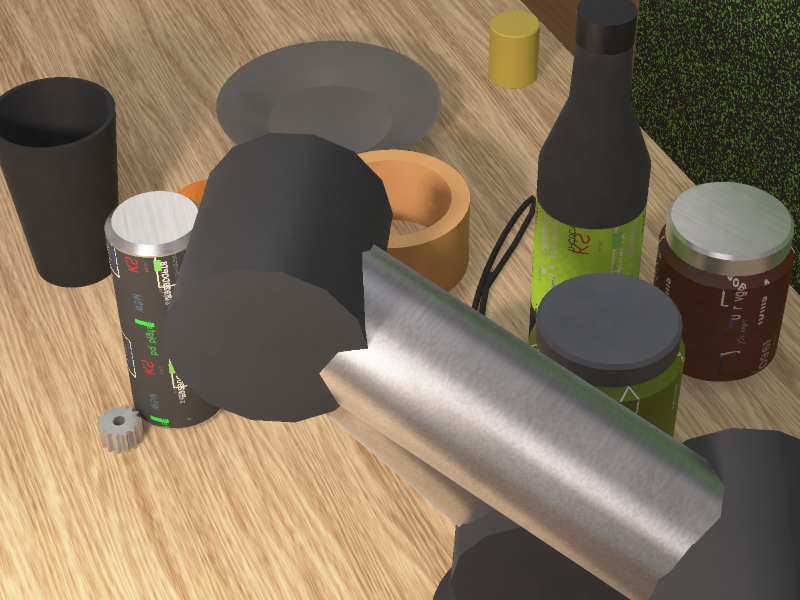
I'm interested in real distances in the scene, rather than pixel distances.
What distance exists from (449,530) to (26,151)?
32.3 centimetres

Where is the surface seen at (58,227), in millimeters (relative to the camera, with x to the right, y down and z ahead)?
(-204, -43, 967)

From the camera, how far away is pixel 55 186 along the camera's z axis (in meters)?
0.943

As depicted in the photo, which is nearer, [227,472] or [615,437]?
[615,437]

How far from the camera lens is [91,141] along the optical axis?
3.060ft

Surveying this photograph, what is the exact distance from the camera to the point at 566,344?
0.768m

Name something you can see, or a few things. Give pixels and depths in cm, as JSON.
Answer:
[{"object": "plate", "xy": [331, 96], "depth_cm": 115.2}]

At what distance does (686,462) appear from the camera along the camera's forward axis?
0.599 metres

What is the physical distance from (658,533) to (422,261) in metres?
0.404

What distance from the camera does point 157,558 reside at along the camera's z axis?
0.843 meters

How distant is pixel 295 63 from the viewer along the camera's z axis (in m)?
1.166

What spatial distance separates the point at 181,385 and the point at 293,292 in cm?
30.8

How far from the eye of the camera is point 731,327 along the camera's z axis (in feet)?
2.953

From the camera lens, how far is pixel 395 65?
115.8cm

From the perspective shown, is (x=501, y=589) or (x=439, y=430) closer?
(x=439, y=430)

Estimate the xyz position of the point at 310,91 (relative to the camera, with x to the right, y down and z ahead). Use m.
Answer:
(-0.064, -0.149, 1.157)

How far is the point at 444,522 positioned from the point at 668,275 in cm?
18.7

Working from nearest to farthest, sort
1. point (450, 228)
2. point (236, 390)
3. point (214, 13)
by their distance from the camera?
point (236, 390), point (450, 228), point (214, 13)
